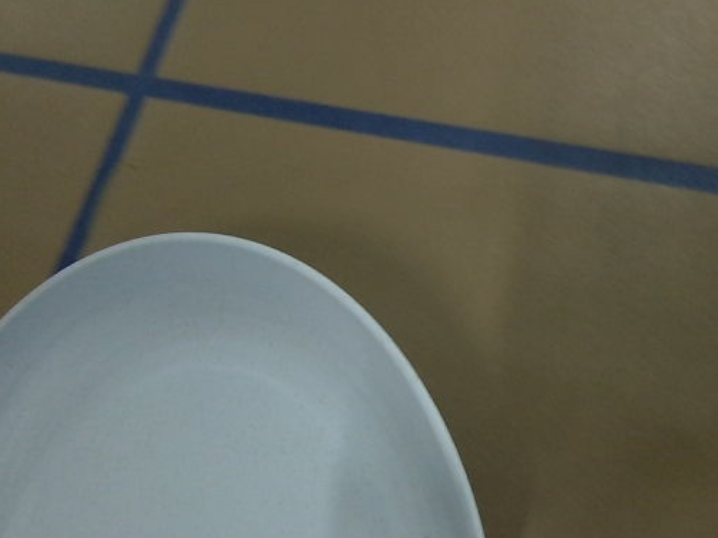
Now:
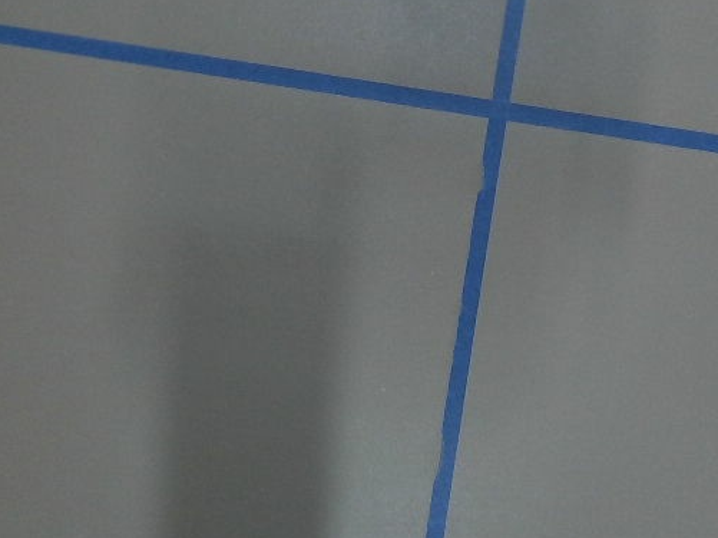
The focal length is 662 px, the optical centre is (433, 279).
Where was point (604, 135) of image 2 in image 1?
out of view
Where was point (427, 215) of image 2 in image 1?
out of view
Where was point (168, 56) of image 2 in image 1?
[648, 167]
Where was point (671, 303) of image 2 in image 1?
out of view
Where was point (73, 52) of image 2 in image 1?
[512, 157]
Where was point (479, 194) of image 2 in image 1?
out of view
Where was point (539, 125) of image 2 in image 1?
out of view
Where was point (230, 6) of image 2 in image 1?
out of view
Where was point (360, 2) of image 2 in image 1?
out of view
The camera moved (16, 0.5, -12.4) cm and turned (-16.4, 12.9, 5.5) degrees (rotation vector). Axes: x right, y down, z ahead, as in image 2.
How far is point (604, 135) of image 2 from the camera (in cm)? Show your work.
Same point in image 1: out of view, so can't triangulate
Depth ≈ 36.5 cm
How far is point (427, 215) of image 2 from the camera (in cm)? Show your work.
Same point in image 1: out of view, so can't triangulate
Depth ≈ 36.2 cm
